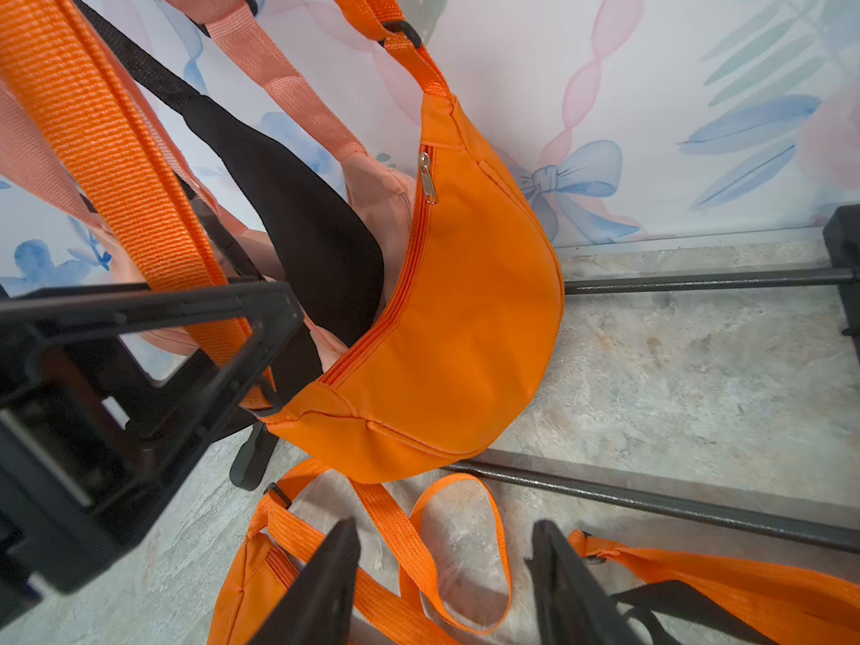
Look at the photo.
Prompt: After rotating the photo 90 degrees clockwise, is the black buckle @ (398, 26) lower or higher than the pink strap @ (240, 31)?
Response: lower

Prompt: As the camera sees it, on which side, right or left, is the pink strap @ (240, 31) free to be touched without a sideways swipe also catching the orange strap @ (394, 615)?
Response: left

